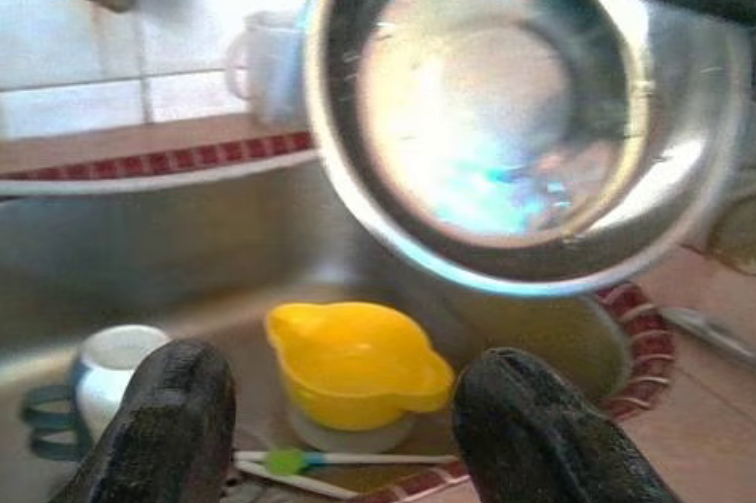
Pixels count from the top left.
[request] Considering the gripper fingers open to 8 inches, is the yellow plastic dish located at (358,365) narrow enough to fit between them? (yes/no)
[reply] yes
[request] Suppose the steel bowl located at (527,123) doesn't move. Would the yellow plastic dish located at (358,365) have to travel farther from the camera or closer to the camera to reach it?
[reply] closer
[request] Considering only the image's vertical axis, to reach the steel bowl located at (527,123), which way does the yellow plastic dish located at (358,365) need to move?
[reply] up
